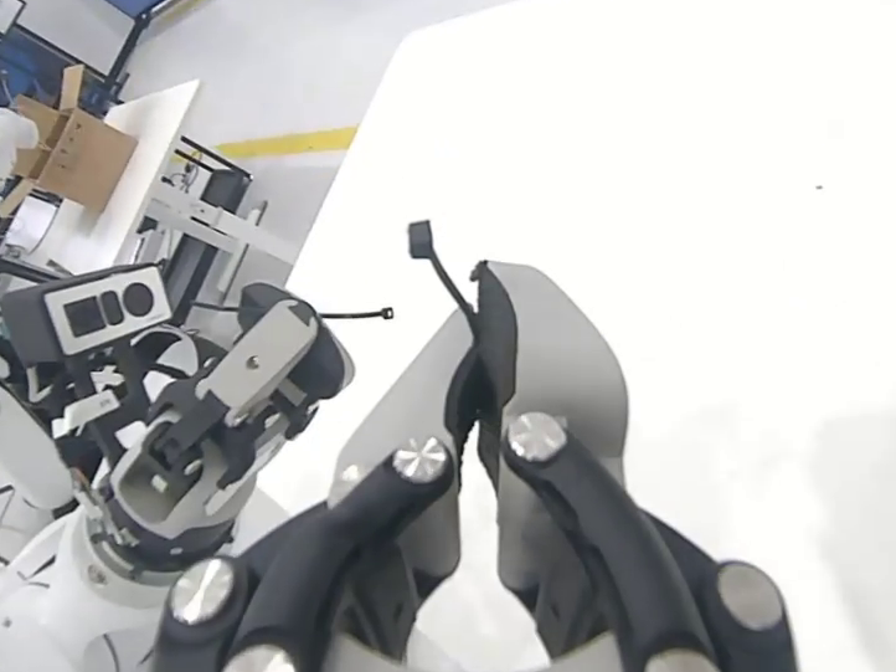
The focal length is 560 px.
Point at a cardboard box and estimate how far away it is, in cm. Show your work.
Pixel: (81, 157)
Endpoints: (24, 179), (103, 121)
Apparent size = √((103 − 24)² + (179 − 121)²) = 98 px
Real size ≈ 25.7 cm
Distance = focal length × real size ÷ apparent size = 560 × 25.7 ÷ 98 = 146.9 cm
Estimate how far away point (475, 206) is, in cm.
52.5
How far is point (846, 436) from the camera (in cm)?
28.9
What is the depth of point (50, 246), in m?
1.724
